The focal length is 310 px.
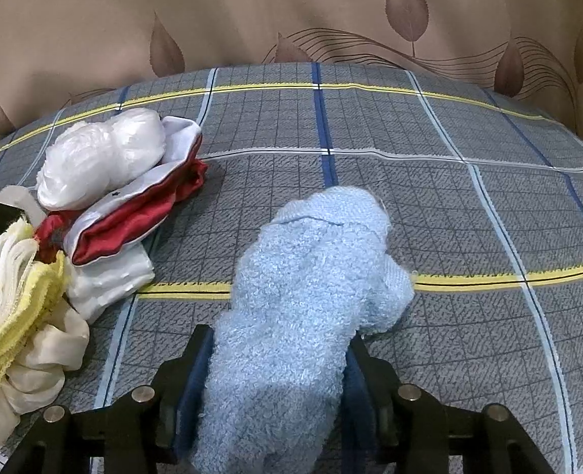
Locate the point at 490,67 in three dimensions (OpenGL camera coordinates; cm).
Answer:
(24.7, 21.1, -28.7)

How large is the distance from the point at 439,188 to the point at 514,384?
12.4cm

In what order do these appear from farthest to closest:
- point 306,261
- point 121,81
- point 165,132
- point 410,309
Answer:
point 121,81 → point 165,132 → point 410,309 → point 306,261

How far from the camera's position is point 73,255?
0.112 metres

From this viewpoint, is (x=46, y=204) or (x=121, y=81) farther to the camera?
(x=121, y=81)

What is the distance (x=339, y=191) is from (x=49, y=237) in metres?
0.147

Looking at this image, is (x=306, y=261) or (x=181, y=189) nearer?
(x=306, y=261)

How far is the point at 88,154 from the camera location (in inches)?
4.43

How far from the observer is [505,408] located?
2.40 inches

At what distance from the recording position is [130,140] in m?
0.137

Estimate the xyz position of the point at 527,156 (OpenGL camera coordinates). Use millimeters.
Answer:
(208, 73, -211)

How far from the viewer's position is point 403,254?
148mm

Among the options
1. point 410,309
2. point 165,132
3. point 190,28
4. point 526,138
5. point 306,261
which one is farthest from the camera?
point 190,28

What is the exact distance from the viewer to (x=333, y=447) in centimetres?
9.1

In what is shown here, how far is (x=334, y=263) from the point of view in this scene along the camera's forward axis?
9.7 centimetres

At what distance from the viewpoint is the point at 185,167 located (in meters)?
0.157

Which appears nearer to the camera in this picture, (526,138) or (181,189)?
(181,189)

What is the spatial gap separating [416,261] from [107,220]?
14.7cm

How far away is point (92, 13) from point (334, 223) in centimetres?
35.7

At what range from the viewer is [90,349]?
0.118 meters

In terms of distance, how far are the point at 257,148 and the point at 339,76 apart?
140mm

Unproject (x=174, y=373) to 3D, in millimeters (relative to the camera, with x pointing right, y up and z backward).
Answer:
(-33, -39, -79)

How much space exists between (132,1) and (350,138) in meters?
0.271
